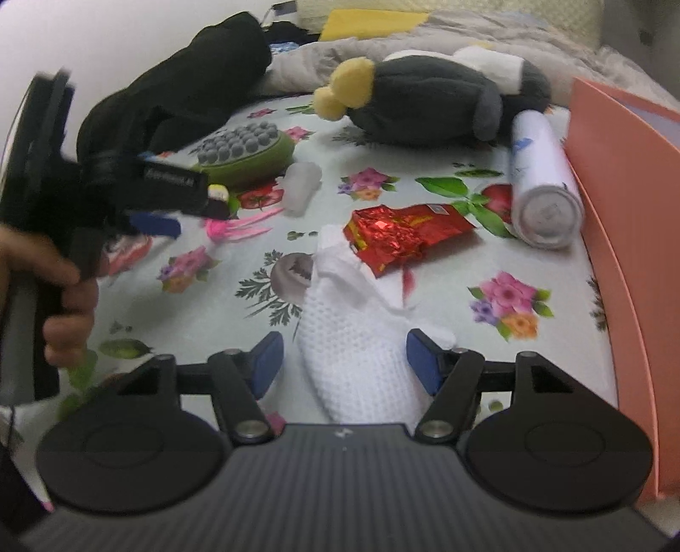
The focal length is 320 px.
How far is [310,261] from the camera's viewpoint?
0.237 m

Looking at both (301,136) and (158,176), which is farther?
(301,136)

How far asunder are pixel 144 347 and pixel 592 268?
0.345 m

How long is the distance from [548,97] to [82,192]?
0.479 metres

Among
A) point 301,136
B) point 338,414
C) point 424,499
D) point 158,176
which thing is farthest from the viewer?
point 301,136

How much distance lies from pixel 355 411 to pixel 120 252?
302 mm

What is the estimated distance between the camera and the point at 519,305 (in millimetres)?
182

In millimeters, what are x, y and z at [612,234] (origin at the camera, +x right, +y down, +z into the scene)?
(188, -21, 162)

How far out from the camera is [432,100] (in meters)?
0.262

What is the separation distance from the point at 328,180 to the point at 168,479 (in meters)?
0.310

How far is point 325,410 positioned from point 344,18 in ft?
6.149

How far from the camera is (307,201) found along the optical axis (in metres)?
0.296

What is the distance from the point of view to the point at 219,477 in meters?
0.045

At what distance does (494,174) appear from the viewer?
29.9 cm

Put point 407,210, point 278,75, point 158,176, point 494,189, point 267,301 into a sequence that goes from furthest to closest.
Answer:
point 278,75 > point 494,189 > point 407,210 > point 267,301 > point 158,176

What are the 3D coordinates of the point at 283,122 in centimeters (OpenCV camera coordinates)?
(-9.8, -22.9, 46.6)

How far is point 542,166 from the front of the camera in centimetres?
20.4

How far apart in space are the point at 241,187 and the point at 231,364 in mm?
290

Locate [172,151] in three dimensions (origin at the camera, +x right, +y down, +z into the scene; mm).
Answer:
(-309, -204, 482)

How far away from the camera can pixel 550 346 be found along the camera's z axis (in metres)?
0.156

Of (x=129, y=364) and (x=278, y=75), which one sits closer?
(x=129, y=364)

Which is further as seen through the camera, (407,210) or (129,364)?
(407,210)

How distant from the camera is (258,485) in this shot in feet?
0.146
